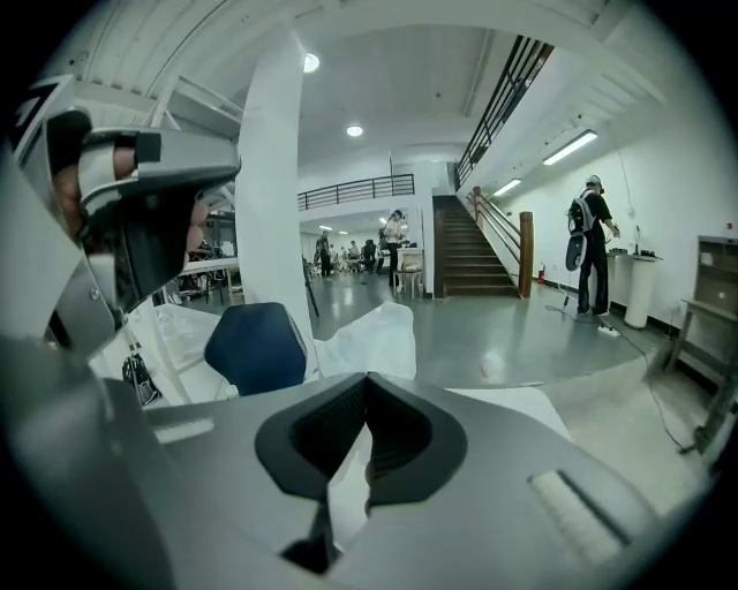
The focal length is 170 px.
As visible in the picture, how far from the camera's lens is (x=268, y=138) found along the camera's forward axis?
0.637m

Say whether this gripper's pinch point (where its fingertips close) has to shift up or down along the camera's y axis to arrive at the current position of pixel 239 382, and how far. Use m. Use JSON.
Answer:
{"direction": "down", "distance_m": 0.320}

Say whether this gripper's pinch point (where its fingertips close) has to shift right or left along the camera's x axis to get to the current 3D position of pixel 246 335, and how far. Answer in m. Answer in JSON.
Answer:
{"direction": "left", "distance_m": 0.491}

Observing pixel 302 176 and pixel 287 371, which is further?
pixel 302 176

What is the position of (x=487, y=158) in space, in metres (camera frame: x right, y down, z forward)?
(2.335, -2.584, 2.552)

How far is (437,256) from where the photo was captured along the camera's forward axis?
2.409 meters

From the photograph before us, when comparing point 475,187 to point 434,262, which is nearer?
point 434,262

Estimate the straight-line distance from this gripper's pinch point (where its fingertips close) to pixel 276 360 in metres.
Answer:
0.673

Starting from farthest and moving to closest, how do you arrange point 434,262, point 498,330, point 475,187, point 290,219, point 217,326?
point 475,187, point 434,262, point 498,330, point 290,219, point 217,326

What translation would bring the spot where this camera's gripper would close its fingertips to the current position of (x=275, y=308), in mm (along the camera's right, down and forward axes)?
(-391, 27, 584)

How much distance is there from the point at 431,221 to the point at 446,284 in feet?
3.256

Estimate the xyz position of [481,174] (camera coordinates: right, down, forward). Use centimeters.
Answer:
(248.0, -252.9, 302.7)

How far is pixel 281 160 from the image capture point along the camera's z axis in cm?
74.5

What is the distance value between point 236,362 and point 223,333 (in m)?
0.135

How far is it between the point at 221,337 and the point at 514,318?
242.7 centimetres

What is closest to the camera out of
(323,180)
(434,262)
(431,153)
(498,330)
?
(498,330)

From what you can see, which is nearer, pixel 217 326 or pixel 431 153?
pixel 217 326

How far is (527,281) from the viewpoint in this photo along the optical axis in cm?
205.6

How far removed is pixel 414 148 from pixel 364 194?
2363mm

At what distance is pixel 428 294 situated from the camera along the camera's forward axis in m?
2.505

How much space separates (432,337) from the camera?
4.820ft

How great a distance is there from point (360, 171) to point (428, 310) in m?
5.913

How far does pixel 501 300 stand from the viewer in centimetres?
213.0

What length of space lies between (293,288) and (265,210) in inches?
17.00

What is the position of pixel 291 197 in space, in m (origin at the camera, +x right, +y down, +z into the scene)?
(-0.421, -0.502, 0.843)

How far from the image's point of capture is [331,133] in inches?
181.70

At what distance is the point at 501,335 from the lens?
4.316ft
